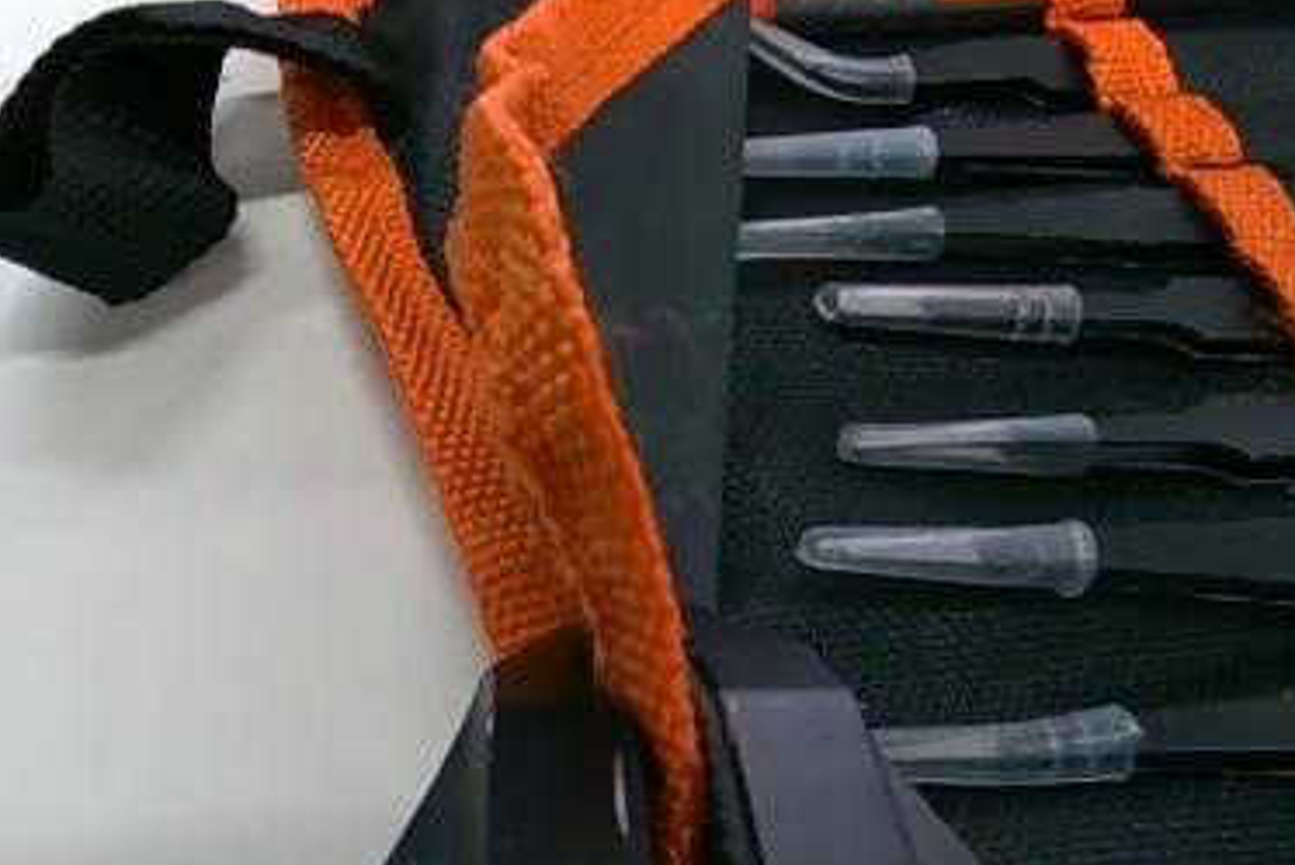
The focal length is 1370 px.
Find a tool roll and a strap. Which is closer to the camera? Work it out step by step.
Tool roll: pixel (1220, 15), depth ≈ 16.5 cm
Strap: pixel (95, 189), depth ≈ 12.6 cm
Comparison: 12.6 < 16.5
Closer: strap
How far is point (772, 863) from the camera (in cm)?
6.5
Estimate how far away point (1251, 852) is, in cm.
10.7
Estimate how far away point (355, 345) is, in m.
0.13
